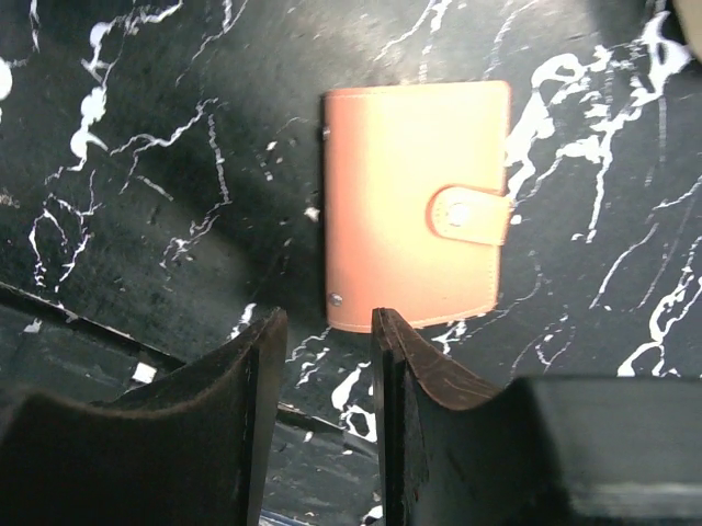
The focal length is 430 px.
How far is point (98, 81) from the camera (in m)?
0.167
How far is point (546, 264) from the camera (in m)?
0.220
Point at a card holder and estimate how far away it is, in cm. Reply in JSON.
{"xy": [418, 208], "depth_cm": 18.1}
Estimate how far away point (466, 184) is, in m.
0.182
